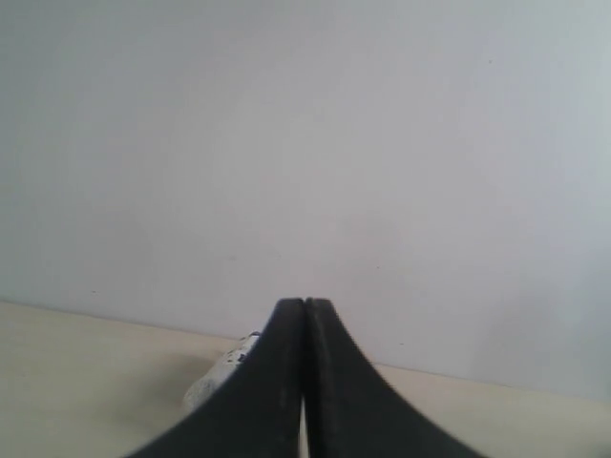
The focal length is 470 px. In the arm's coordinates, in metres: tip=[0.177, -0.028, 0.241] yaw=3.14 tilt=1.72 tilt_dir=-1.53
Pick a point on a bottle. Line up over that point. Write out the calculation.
Bottle: at (212, 377)
Spot straight below the gripper: below the image
Gap right in the image ≈ -0.026 m
Gap up in the image ≈ 0.353 m
Image right, in the arm's axes = (cos(yaw), sin(yaw)) = (cos(3.14), sin(3.14)) = (-1.000, 0.002)
Image up, in the arm's axes = (-sin(yaw), cos(yaw)) = (-0.002, -1.000)
Move = gap right × image right + gap up × image up = -0.026 × (-1.000, 0.002) + 0.353 × (-0.002, -1.000) = (0.025, -0.353) m
New position = tip + move = (0.177, -0.028) + (0.025, -0.353) = (0.202, -0.381) m
Distance to move = √(0.025² + (-0.353)²) = 0.354 m
Already lined up (within 0.02 m)? 0.354 ≥ 0.02, so no
